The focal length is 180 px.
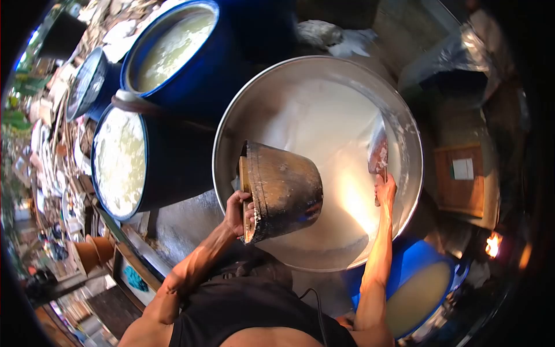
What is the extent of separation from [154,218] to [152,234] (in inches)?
8.03

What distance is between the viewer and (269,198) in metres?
0.395

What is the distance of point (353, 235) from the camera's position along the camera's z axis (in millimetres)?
695

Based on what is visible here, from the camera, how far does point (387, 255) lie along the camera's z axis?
0.379m

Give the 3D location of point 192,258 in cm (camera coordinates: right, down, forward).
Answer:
(-18.2, 21.1, 37.5)

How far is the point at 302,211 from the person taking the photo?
1.405 feet

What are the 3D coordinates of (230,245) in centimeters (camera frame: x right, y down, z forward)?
(-9.5, 19.4, 44.1)

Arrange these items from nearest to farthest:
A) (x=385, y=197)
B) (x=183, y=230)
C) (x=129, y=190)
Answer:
(x=385, y=197) < (x=129, y=190) < (x=183, y=230)

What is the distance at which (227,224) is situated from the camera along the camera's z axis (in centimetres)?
44.1

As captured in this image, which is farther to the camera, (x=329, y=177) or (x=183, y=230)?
(x=183, y=230)

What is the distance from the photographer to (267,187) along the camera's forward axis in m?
0.409

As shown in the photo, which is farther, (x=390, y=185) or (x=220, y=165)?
(x=220, y=165)

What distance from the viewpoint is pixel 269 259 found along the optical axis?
48.8 cm

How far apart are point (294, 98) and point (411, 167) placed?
592 millimetres

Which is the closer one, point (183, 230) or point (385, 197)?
point (385, 197)

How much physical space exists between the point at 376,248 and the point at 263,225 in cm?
35.6

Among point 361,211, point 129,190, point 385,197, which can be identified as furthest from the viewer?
point 361,211

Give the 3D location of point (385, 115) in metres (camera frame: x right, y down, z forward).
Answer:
(0.547, -0.264, 0.644)

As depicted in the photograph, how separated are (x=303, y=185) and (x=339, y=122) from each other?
415mm

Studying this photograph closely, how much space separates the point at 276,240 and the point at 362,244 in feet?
1.252

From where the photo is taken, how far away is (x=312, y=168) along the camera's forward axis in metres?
0.483

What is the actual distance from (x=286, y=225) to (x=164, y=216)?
5.139 feet

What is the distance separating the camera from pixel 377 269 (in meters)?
0.363
